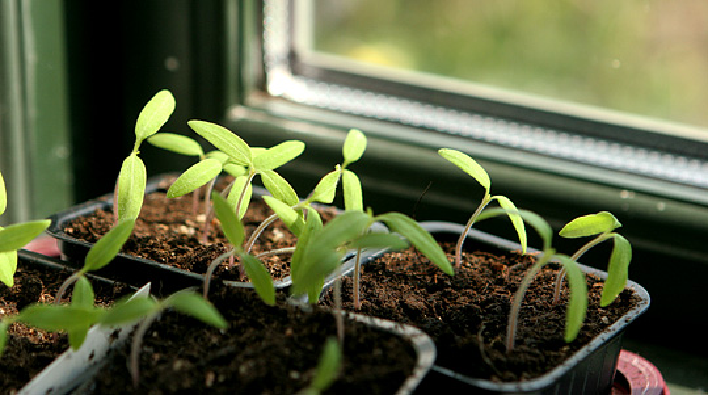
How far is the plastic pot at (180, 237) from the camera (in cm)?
44.1
